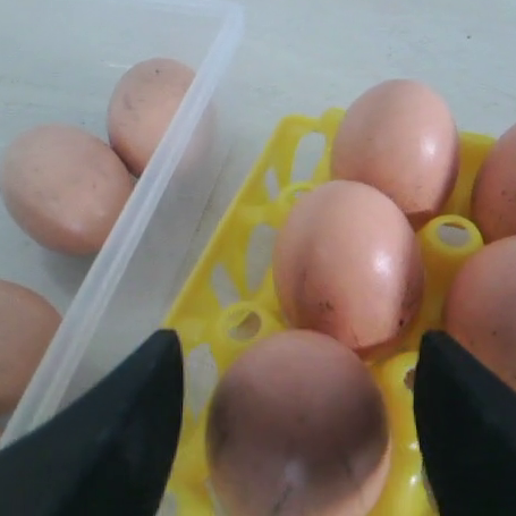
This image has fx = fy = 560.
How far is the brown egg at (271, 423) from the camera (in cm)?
11.6
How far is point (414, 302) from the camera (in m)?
0.14
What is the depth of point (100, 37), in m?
0.25
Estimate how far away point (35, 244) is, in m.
0.23
